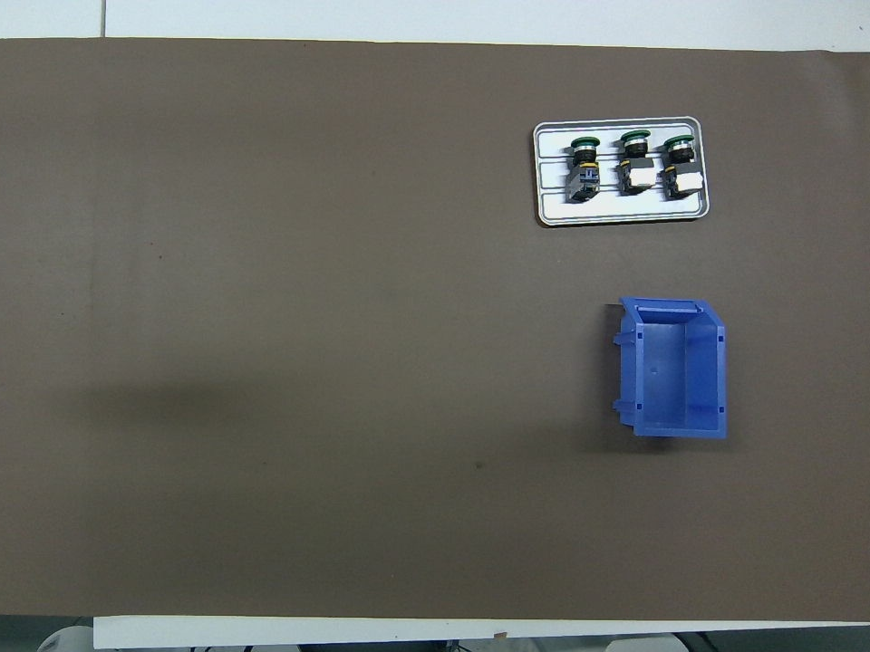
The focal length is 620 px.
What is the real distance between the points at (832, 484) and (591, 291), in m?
0.416
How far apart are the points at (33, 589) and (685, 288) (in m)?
0.958
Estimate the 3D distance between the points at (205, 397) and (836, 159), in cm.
94.4
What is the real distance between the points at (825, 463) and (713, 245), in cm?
32.9
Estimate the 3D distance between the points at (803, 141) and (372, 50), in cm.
62.4
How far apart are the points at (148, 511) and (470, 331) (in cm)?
49.6
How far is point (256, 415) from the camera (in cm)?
84.1
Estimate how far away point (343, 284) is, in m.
0.856
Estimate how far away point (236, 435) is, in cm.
84.1
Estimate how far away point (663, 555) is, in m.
0.826
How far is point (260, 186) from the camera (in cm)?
87.1
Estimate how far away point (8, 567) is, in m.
0.815
